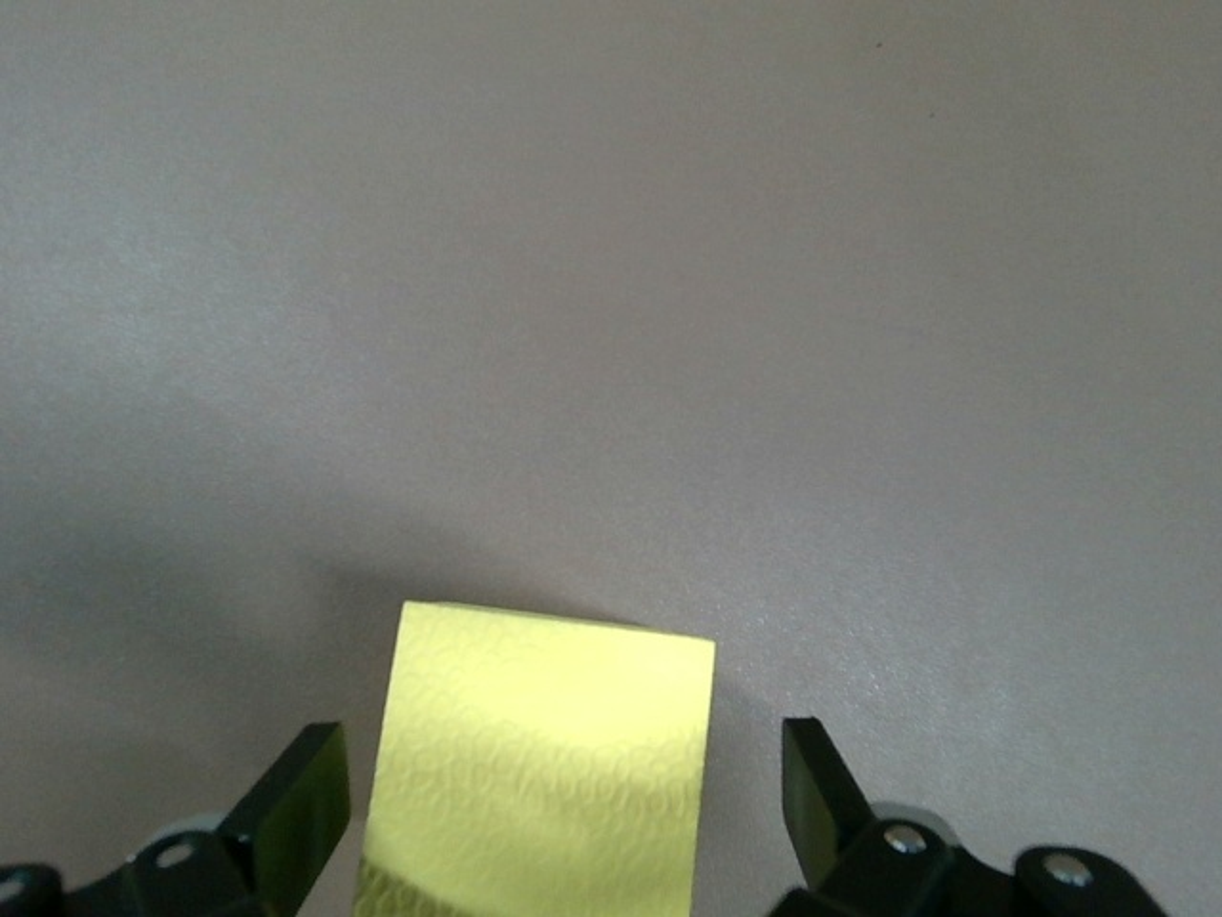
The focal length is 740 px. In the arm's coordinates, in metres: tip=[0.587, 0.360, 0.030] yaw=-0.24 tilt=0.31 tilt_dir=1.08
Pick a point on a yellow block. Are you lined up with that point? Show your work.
Yellow block: at (541, 755)
Where the gripper would land: (566, 730)
Offset right in the image ≈ -0.005 m
Offset up in the image ≈ 0.001 m
Image right, in the arm's axes = (cos(yaw), sin(yaw)) = (cos(-0.24), sin(-0.24)) = (0.971, -0.238)
Image up, in the arm's axes = (-sin(yaw), cos(yaw)) = (0.238, 0.971)
Move = offset right × image right + offset up × image up = -0.005 × (0.971, -0.238) + 0.001 × (0.238, 0.971) = (-0.005, 0.002) m
New position = tip + move = (0.587, 0.360) + (-0.005, 0.002) = (0.582, 0.362) m
Length of the move = √((-0.005)² + 0.002²) = 0.005 m
Lined up (within 0.02 m)? 0.005 < 0.02, so yes
